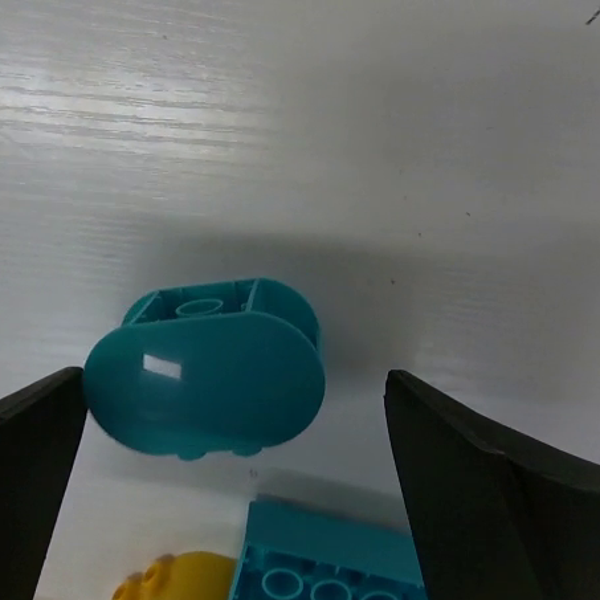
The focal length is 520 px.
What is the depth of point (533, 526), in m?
0.07
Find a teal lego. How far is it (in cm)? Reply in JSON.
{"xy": [208, 367], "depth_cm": 12.3}
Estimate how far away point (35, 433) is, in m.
0.12
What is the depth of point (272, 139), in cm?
13.9
